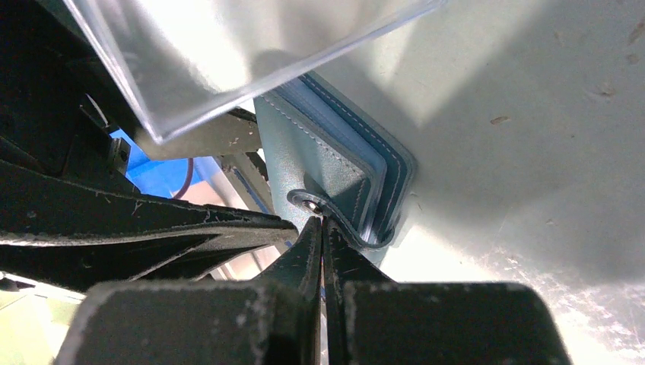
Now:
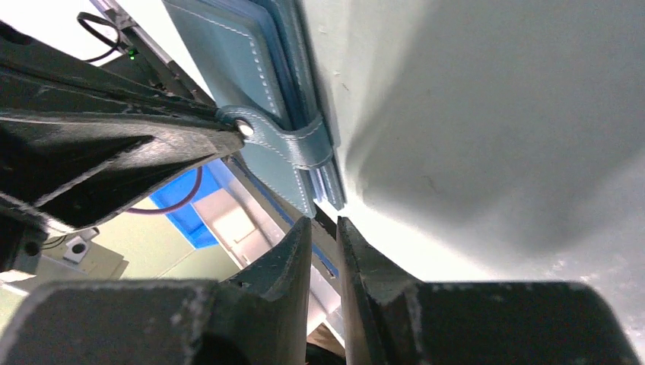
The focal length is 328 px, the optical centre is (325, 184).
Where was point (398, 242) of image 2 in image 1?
hidden
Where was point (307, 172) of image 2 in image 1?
hidden
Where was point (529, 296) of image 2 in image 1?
on the gripper
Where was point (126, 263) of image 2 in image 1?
hidden
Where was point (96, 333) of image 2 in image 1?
on the gripper
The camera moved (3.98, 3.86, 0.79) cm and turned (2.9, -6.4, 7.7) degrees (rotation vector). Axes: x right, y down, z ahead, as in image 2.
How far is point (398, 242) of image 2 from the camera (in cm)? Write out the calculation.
Match in image 1: hidden, so can't triangulate
Estimated depth ≈ 14.1 cm
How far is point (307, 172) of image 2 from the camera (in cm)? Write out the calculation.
Match in image 1: hidden, so can't triangulate
Estimated depth ≈ 14.5 cm
